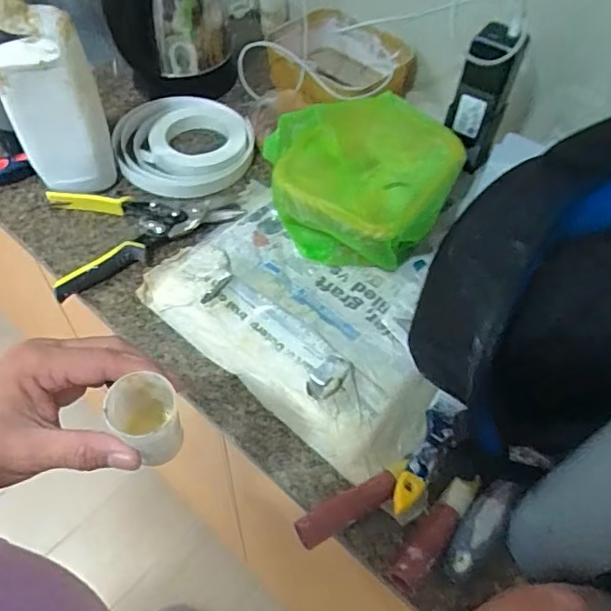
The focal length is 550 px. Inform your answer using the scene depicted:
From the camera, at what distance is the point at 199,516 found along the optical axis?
125.9cm

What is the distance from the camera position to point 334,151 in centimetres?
61.3

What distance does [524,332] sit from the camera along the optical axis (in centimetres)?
39.3

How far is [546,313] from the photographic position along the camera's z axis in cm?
38.1

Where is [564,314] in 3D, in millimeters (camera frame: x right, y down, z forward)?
(177, 6, 375)

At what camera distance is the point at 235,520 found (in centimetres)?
125.2

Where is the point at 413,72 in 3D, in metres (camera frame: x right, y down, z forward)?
(0.162, -0.350, 0.822)

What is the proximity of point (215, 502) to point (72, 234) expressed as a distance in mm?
819

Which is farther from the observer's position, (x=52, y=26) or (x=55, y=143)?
(x=55, y=143)

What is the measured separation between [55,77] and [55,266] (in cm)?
20.4

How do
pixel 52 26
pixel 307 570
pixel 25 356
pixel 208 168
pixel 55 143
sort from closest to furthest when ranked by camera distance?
pixel 25 356 → pixel 52 26 → pixel 55 143 → pixel 208 168 → pixel 307 570

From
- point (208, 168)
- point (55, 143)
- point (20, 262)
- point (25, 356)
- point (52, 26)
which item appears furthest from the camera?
point (20, 262)

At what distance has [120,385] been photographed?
0.319m

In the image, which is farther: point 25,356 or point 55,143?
point 55,143

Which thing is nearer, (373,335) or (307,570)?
(373,335)

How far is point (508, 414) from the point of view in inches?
16.75

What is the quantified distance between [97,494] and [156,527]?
156mm

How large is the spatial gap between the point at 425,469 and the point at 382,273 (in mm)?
226

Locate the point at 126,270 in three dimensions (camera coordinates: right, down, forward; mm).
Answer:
(-206, -40, 630)

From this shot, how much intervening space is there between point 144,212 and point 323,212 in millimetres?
236

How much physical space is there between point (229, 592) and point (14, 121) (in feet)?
3.422

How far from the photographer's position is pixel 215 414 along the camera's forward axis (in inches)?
21.15

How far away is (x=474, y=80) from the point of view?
2.023 ft
